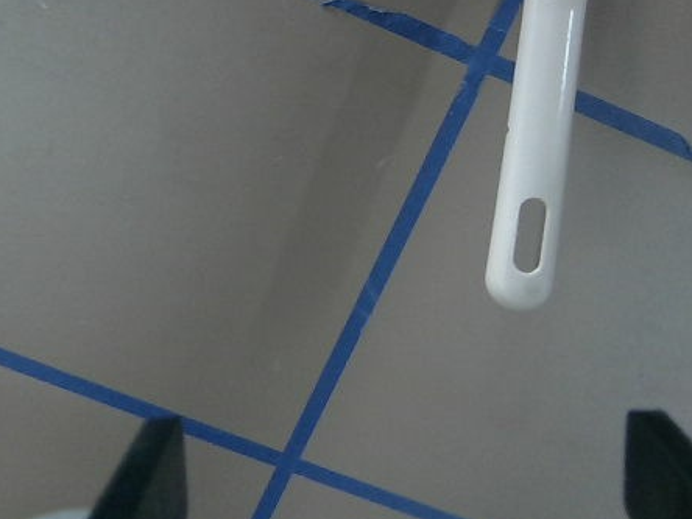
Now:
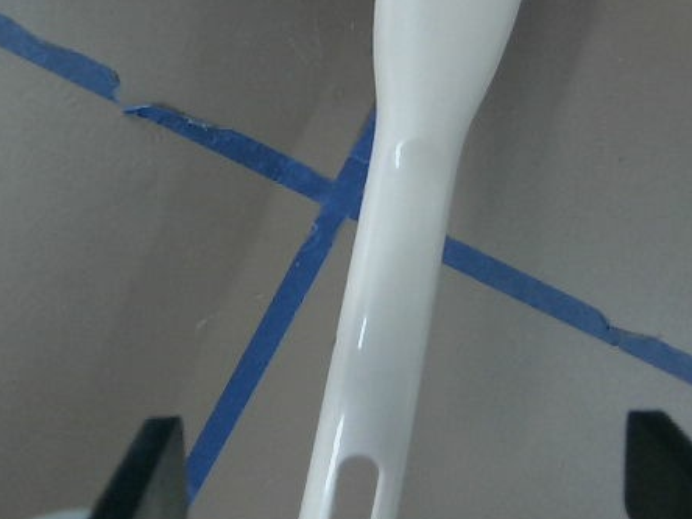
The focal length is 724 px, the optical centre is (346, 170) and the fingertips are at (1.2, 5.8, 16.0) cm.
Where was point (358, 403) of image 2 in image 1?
[530, 164]
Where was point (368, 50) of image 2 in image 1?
out of view
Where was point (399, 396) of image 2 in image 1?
[557, 161]
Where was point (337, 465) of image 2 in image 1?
[518, 205]
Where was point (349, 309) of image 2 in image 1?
[519, 104]
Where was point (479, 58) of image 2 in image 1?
out of view
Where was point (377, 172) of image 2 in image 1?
[531, 13]
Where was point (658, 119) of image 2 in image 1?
out of view
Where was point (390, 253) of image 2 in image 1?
[544, 67]
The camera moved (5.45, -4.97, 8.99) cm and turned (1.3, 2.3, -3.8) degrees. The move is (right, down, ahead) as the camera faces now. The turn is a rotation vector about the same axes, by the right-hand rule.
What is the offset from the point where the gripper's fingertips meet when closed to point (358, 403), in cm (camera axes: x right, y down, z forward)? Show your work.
Match in image 1: (530, 164)
Lens distortion: small
Without the rotation = (530, 164) rotated by (-1.3, -2.3, 3.8) degrees = (499, 192)
Parallax in y = 192 − 403 = -211 px
Pixels from centre = 192 − 170 = 22 px
Depth = (focal length × move down − pixels from centre × move ahead) / parallax = (724 × (-4.97) − 22 × 8.99) / (-211) = (-3598.28 − 197.78) / (-211) = -3796.06 / (-211) = 18.0 cm
Right of the camera = (x − centre x) × depth / focal length = (358 − 346) × 18.0 / 724 = 0.3 cm
Down from the camera = (y − centre y) × depth / focal length = (403 − 170) × 18.0 / 724 = 5.8 cm
From the fingertips = (right, down, depth) − fingertips = (0.3, 5.8, 18.0) − (1.2, 5.8, 16.0) = (-0.9, 0.0, 2.0) cm
Between the fingers? no
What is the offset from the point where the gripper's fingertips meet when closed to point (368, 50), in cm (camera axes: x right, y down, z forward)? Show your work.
Match in image 1: out of view, so can't triangulate
Depth by eye ≈ 23.8 cm
Right of the camera = (x − centre x) × depth / focal length = (368 − 346) × 23.8 / 724 = 0.7 cm
Down from the camera = (y − centre y) × depth / focal length = (50 − 170) × 23.8 / 724 = -3.9 cm
From the fingertips = (right, down, depth) − fingertips = (0.7, -3.9, 23.8) − (1.2, 5.8, 16.0) = (-0.5, -9.7, 7.8) cm
Between the fingers? no
